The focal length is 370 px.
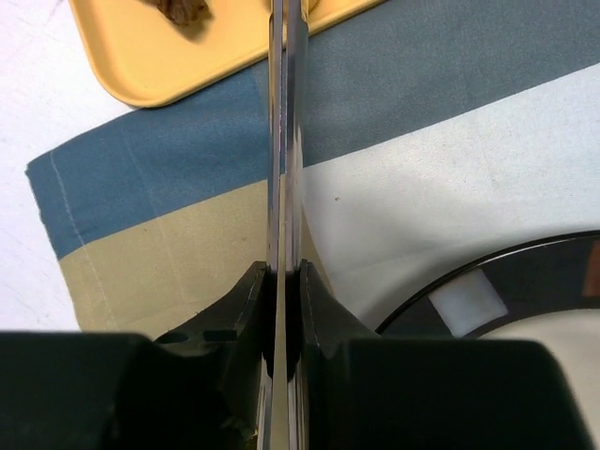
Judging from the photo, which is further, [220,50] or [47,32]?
[47,32]

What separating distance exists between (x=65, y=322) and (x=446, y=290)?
0.725 ft

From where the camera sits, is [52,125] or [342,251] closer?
[342,251]

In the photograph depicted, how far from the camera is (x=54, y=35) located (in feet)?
0.684

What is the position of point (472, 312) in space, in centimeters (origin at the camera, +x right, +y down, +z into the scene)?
(7.0, 3.4, 14.9)

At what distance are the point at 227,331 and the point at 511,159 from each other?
0.139 metres

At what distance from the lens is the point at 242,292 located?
10.8cm

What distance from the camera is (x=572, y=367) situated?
0.490 feet

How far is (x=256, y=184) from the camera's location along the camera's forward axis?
18.3 centimetres

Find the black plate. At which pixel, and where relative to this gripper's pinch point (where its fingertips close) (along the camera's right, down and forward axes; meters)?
(525, 272), offset (0.093, 0.000, -0.009)

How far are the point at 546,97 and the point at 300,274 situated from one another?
0.124 meters

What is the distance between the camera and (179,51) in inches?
7.38

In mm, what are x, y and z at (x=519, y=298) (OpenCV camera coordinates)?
(87, 27, 145)

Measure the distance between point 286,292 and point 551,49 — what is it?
0.144 meters

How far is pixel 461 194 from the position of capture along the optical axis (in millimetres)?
160

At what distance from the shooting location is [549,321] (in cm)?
14.8

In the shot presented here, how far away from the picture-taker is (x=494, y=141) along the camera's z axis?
6.11 inches

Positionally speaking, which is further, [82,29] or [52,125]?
[52,125]
